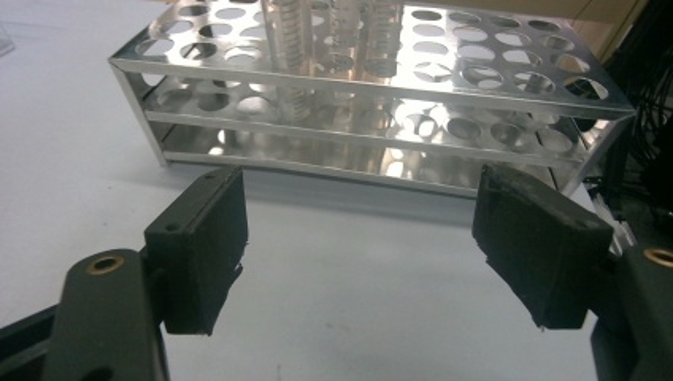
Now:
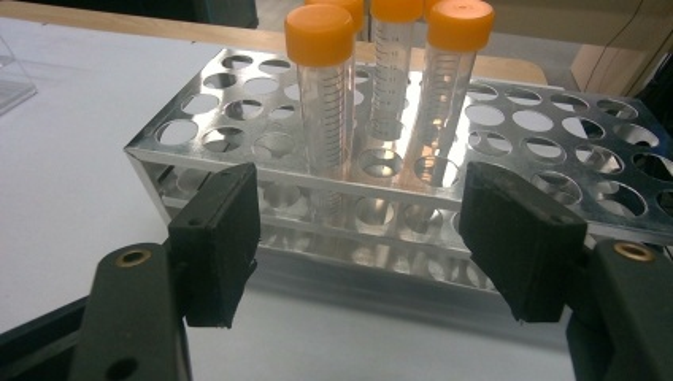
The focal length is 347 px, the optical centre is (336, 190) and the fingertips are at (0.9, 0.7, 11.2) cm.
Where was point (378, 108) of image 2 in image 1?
[337, 28]
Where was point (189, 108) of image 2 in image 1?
[166, 30]
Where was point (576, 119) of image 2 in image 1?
[508, 33]
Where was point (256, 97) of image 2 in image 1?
[227, 21]
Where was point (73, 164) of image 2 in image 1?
[57, 106]
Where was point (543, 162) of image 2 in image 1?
[475, 60]
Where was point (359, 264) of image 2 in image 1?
[330, 168]
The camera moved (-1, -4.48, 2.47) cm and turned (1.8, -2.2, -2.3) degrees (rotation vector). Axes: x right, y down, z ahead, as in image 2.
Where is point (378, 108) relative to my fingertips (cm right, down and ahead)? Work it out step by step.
Match in image 1: (337, 28)
Lens distortion: small
With the camera's turn undone = (337, 28) rotated by (-1.8, 2.2, 2.3) degrees = (356, 41)
Disparity in y = 41 - 108 = -67 px
Pixels from centre = 41 - 190 = -149 px
Depth = (focal length * move down - pixels from centre * move ahead) / disparity = (347 * (-4.48) - (-149) * 2.47) / (-67) = (-1554.56 - (-368.03)) / (-67) = -1186.53 / (-67) = 17.7 cm
Right of the camera = (x - centre x) * depth / focal length = (378 - 336) * 17.7 / 347 = 2.1 cm
Down from the camera = (y - centre y) * depth / focal length = (108 - 190) * 17.7 / 347 = -4.2 cm
From the fingertips = (right, down, depth) - fingertips = (2.1, -4.2, 17.7) - (0.9, 0.7, 11.2) = (1.2, -4.9, 6.5) cm
Between the fingers? no
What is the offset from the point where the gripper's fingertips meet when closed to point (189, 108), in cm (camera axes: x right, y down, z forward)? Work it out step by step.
Match in image 1: (166, 30)
Lens distortion: small
With the camera's turn undone = (166, 30) rotated by (-1.8, 2.2, 2.3) degrees = (191, 39)
Disparity in y = 39 - 108 = -69 px
Pixels from centre = 39 - 190 = -151 px
Depth = (focal length * move down - pixels from centre * move ahead) / disparity = (347 * (-4.48) - (-151) * 2.47) / (-69) = (-1554.56 - (-372.97)) / (-69) = -1181.59 / (-69) = 17.1 cm
Right of the camera = (x - centre x) * depth / focal length = (189 - 336) * 17.1 / 347 = -7.2 cm
Down from the camera = (y - centre y) * depth / focal length = (108 - 190) * 17.1 / 347 = -4.0 cm
From the fingertips = (right, down, depth) - fingertips = (-7.2, -4.0, 17.1) - (0.9, 0.7, 11.2) = (-8.1, -4.7, 5.9) cm
Between the fingers? no
